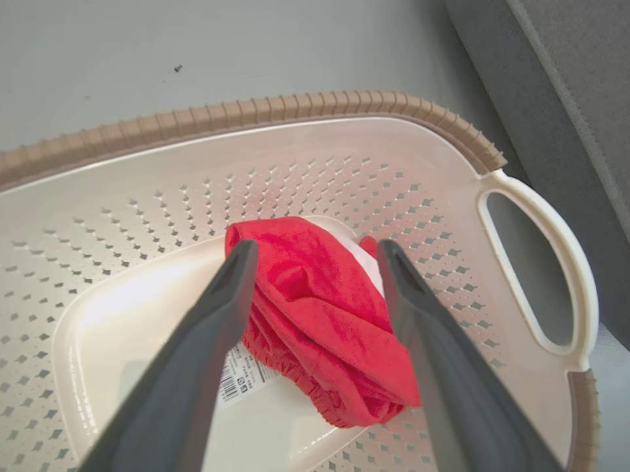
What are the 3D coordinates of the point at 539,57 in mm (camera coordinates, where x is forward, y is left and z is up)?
(265, -200, 159)

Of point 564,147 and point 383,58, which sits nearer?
point 564,147

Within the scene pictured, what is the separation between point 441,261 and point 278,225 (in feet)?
0.37

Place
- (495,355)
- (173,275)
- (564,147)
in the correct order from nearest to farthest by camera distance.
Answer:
(495,355) → (173,275) → (564,147)

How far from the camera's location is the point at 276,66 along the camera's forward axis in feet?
1.07

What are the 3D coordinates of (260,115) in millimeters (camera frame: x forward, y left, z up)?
(143, 24, 54)

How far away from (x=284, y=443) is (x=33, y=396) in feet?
0.55

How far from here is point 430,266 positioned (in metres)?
0.23

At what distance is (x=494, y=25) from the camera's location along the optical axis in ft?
0.98

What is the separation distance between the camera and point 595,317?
0.15m

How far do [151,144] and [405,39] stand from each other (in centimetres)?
37.0

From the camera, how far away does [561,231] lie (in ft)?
0.48

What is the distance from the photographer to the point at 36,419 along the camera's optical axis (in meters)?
0.18

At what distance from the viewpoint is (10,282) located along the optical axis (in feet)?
0.52

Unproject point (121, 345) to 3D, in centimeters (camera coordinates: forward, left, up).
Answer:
(23.3, 13.8, -7.8)

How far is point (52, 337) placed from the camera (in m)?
0.21

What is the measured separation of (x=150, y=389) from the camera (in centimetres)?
6.2

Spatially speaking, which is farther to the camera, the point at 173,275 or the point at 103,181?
the point at 173,275

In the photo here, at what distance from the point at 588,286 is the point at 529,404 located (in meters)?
0.08

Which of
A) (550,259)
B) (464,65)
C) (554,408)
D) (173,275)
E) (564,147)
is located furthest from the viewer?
(464,65)

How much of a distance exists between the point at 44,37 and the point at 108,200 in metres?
0.23

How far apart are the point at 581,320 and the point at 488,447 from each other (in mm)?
146

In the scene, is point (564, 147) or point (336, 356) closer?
point (336, 356)
